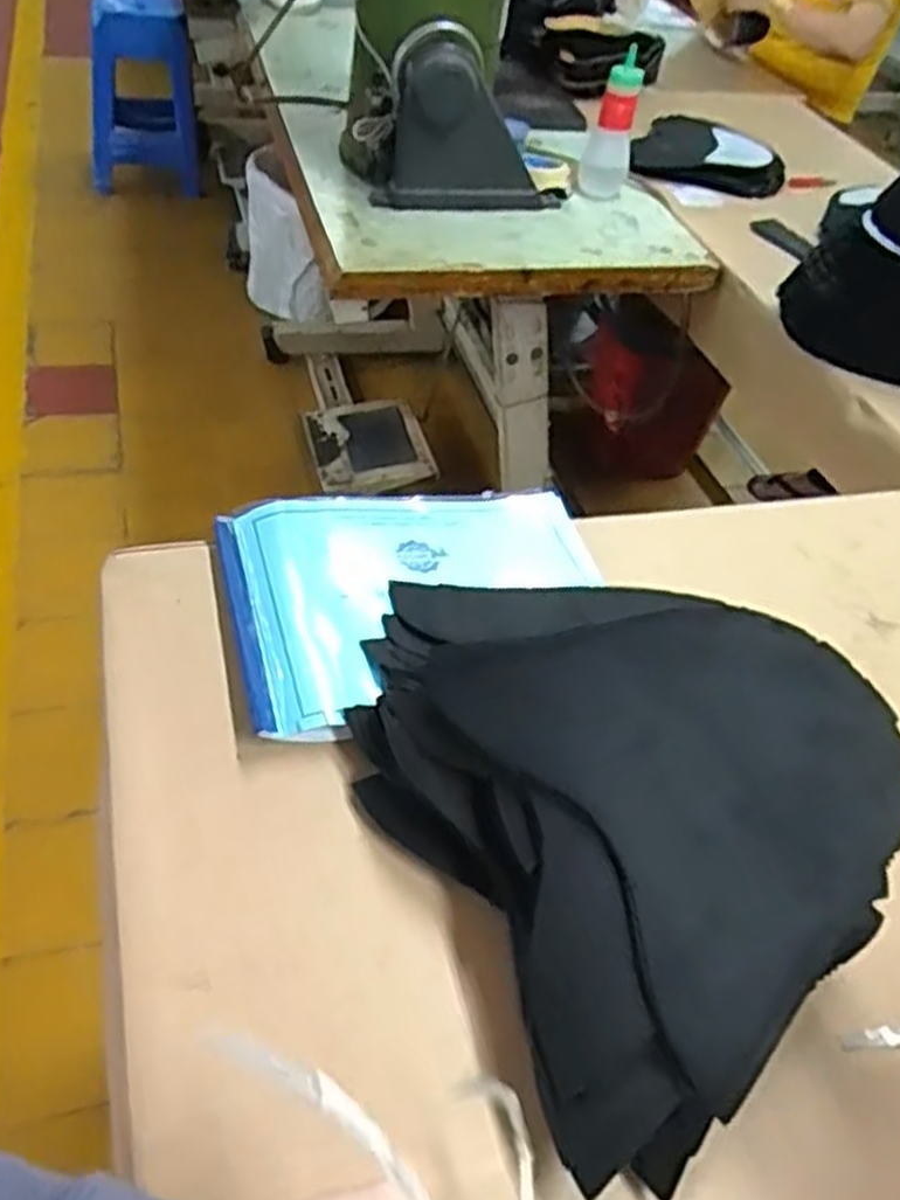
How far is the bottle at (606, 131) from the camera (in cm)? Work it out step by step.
Opposite edges: (636, 46), (592, 198)
True size ≈ 23.1 cm
Size in pixels = √((636 − 592)² + (198 − 46)²) = 158 px
Focal length ≈ 940 px
Depth = focal length × true size ÷ size in pixels = 940 × 23.1 ÷ 158 = 137.4 cm
